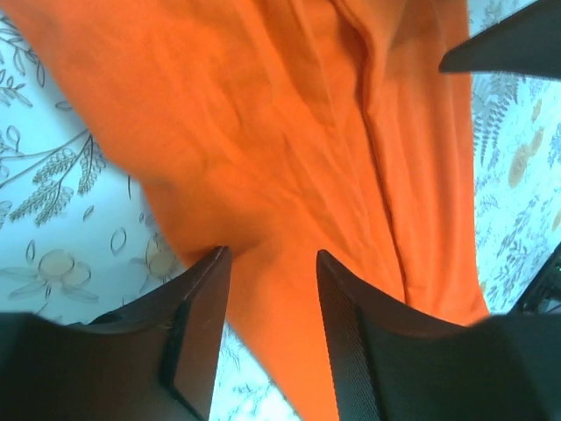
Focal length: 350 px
Input: Find the depth of the point at x=282, y=18. I need it in mm. Leave out the unit.
Output: 137
Input: Find the depth of the point at x=326, y=275. I need it in mm. Leave out the unit.
Output: 121
Input: Find the depth of the point at x=344, y=20. I need it in mm. Leave out the unit.
Output: 157
Input: Find the depth of the point at x=81, y=184. I need it in mm. Leave out the unit.
Output: 117
Input: Find the depth of the point at x=481, y=146. I need it in mm. Leave out the unit.
Output: 283
